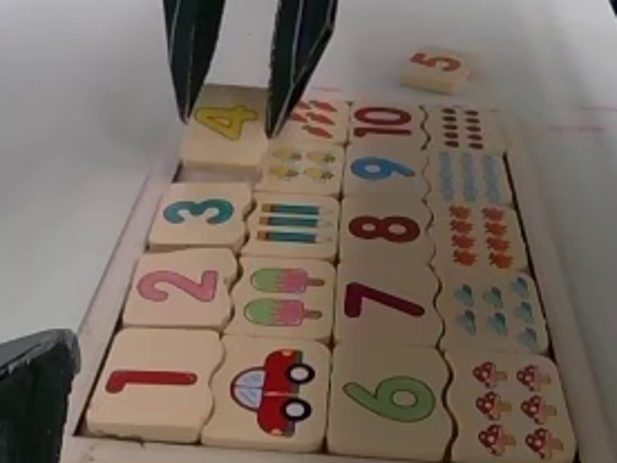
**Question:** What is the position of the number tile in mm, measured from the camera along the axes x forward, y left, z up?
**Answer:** (211, 5, -29)

